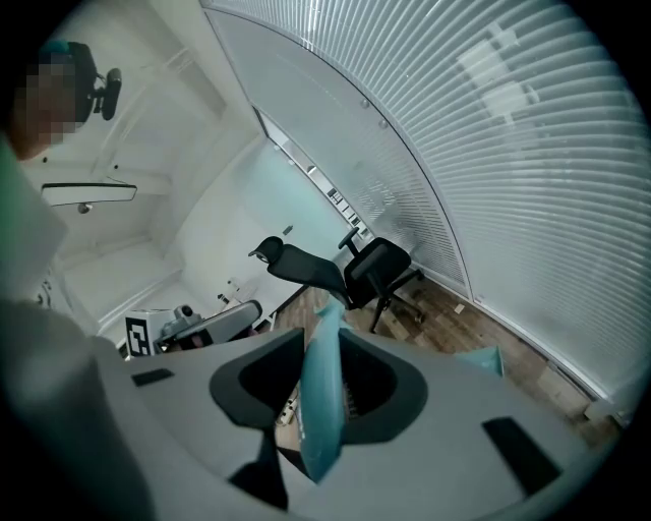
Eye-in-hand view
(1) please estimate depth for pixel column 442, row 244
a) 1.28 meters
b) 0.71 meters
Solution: b
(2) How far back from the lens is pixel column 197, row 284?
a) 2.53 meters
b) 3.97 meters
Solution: a
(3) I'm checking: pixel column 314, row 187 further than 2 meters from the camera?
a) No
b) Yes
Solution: b
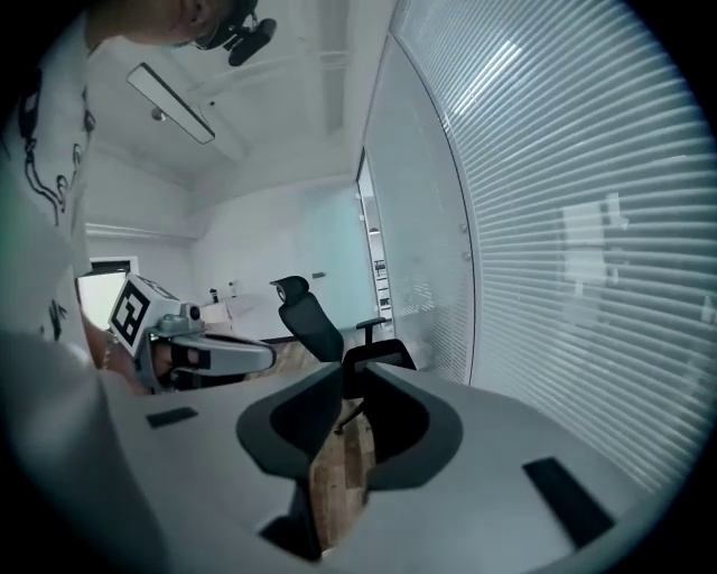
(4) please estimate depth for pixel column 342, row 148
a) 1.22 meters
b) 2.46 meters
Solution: b
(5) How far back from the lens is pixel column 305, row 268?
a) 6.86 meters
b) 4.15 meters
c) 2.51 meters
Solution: c
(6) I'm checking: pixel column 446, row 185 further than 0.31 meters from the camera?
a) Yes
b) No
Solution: a
